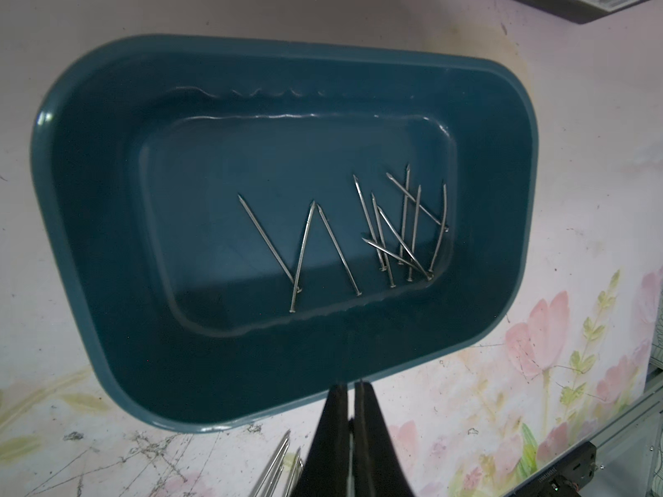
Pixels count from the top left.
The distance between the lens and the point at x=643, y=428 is 45.9 centimetres.
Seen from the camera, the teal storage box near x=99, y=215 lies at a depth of 12.7 centimetres.
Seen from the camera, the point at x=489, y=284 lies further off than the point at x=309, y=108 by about 2.7 centimetres.
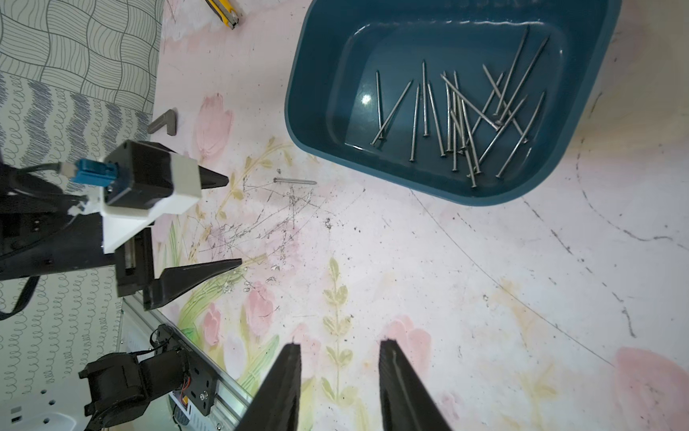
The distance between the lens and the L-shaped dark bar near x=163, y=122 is 54.8 centimetres.
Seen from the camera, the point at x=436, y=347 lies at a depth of 26.6 centimetres.
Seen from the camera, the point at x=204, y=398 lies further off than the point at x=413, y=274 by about 17.1 centimetres.
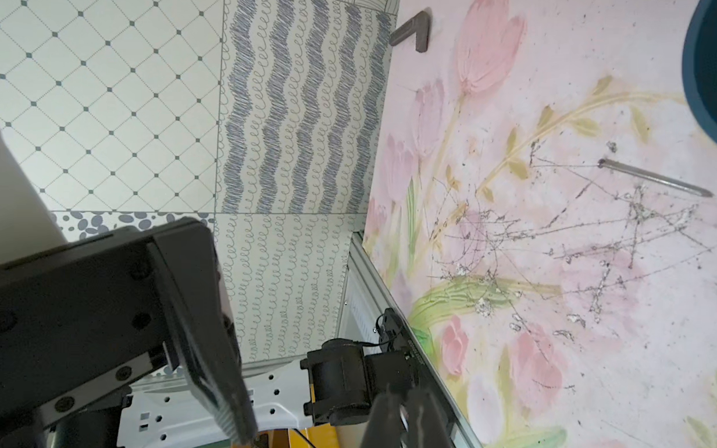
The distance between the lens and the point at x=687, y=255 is 22.2 centimetres.
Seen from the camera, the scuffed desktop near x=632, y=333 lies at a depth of 25.8 centimetres.
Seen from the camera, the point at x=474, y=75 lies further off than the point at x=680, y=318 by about 18.7 centimetres.
